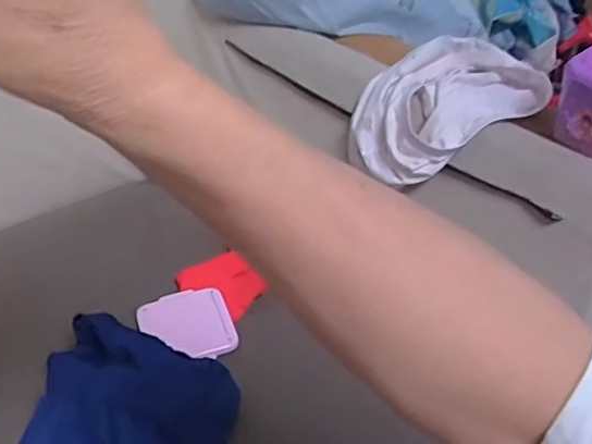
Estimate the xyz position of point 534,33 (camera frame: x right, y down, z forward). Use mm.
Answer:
(452, -358, 1196)

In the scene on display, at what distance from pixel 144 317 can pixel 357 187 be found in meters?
0.57

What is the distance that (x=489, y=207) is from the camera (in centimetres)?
68.6

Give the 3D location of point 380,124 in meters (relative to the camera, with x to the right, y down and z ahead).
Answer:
(0.097, -0.112, 0.720)

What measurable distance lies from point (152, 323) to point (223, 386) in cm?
15.7

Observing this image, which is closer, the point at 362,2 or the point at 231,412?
the point at 231,412

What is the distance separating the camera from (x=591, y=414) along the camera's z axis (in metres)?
0.23

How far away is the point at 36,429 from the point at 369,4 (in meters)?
0.67

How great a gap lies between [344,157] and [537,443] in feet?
1.97

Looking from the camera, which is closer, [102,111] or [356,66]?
[102,111]

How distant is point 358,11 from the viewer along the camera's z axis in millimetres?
871

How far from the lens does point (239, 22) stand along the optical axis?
0.92 m

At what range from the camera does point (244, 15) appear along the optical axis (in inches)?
34.72

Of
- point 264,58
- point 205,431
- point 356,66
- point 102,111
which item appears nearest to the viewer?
point 102,111

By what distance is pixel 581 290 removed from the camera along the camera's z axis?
648mm

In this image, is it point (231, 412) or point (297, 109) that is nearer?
point (231, 412)

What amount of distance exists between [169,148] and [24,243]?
81.2 cm

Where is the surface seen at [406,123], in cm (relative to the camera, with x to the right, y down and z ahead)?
(12.1, -10.8, 68.8)

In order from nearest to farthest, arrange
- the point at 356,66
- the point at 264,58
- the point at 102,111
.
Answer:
1. the point at 102,111
2. the point at 356,66
3. the point at 264,58

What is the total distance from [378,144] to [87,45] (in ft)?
1.83

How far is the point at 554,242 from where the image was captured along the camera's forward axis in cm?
63.1

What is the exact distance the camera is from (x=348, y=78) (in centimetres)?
81.0

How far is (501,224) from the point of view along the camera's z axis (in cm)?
68.6
